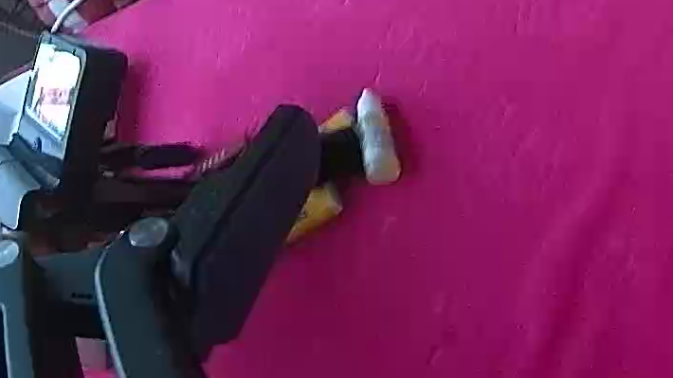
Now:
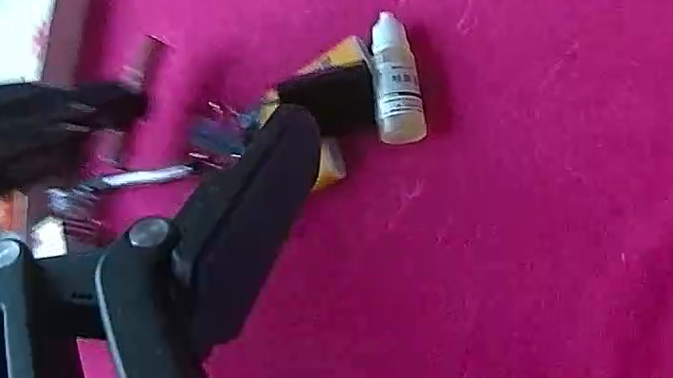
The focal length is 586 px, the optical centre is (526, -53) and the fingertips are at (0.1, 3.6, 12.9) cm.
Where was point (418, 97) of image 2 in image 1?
[393, 147]
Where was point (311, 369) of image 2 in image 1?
out of view
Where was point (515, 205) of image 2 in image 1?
[466, 220]
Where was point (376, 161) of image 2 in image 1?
[362, 200]
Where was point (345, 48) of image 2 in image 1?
[337, 118]
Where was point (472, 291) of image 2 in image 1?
[438, 296]
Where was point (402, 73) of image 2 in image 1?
[380, 130]
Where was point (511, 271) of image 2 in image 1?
[465, 272]
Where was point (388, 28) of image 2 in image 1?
[368, 100]
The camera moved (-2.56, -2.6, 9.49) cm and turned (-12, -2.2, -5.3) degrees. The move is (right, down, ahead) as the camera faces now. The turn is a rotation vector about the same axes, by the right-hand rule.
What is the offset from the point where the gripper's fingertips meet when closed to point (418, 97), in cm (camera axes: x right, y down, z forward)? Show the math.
Same point in image 1: (393, 147)
Lens distortion: too large to triangulate
Depth by eye: about 24.8 cm
Right of the camera: about -4.7 cm
Down from the camera: about 6.6 cm
Offset = (right, down, depth) - fingertips = (-4.7, 6.6, 24.8) - (0.1, 3.6, 12.9) = (-4.8, 3.0, 11.9) cm
Between the fingers? no
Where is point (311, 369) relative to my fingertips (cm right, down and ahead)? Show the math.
Same point in image 1: out of view, so can't triangulate
Depth by eye: about 20.7 cm
Right of the camera: about -10.0 cm
Down from the camera: about 19.7 cm
Offset = (right, down, depth) - fingertips = (-10.0, 19.7, 20.7) - (0.1, 3.6, 12.9) = (-10.1, 16.1, 7.8) cm
Between the fingers? no
